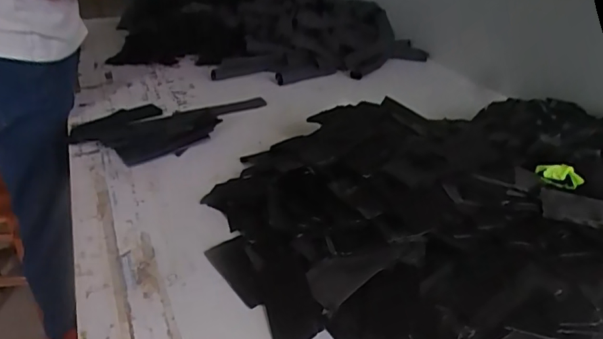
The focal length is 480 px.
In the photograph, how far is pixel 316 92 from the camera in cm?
115.6

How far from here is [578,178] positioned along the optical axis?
0.670 meters

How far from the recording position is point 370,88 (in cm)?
117.9

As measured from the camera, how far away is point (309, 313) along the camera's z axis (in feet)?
1.638

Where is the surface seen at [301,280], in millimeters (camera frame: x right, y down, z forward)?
(0, 123, 534)

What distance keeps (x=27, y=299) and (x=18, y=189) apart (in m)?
0.619

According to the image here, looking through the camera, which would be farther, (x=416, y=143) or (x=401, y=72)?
(x=401, y=72)

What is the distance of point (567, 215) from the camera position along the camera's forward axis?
1.828ft

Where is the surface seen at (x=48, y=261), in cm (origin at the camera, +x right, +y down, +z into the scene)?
(-62.8, 22.7, 119.5)

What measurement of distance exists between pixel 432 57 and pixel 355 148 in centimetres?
64.9

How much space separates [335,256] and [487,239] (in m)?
0.169

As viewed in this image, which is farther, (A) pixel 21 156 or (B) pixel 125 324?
(A) pixel 21 156

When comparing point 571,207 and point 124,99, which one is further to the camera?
point 124,99

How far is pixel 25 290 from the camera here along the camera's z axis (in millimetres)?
1510

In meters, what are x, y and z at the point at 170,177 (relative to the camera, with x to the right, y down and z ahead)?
(-0.221, 0.013, 0.813)

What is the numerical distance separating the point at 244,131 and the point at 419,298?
0.530 meters

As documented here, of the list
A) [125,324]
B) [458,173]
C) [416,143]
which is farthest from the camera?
[416,143]

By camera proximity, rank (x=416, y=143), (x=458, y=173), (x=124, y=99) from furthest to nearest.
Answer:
(x=124, y=99), (x=416, y=143), (x=458, y=173)

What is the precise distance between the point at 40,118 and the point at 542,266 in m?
0.883

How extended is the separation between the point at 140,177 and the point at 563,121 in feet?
2.286

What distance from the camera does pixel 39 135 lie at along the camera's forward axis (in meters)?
0.943

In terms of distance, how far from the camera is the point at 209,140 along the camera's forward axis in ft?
2.965

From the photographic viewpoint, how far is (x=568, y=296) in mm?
493
